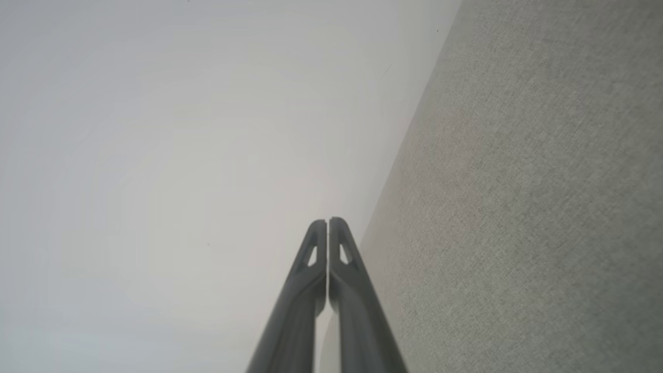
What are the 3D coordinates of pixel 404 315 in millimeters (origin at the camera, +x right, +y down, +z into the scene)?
(74, 131, 299)

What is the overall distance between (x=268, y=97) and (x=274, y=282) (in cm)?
51.5

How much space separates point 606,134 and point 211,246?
0.761 m

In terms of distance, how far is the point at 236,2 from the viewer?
0.479 metres

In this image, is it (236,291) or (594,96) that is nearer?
(594,96)

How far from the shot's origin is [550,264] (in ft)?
0.528

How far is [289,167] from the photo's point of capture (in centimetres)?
65.2

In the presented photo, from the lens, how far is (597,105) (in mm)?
148

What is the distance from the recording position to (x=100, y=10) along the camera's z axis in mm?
444

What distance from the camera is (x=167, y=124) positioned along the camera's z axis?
1.854 feet

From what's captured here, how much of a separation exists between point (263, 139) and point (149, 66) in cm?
24.8

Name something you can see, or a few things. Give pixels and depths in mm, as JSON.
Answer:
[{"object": "wall", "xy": [123, 142], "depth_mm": 570}, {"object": "tabletop", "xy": [533, 201], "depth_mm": 178}]

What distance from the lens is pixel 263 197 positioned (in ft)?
2.241

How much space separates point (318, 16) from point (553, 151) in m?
0.464

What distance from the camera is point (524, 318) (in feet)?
0.564

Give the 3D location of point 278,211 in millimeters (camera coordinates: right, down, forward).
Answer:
(-131, 61, 707)

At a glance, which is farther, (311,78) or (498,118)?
(311,78)

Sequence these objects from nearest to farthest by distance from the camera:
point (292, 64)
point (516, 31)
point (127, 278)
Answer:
point (516, 31) → point (292, 64) → point (127, 278)
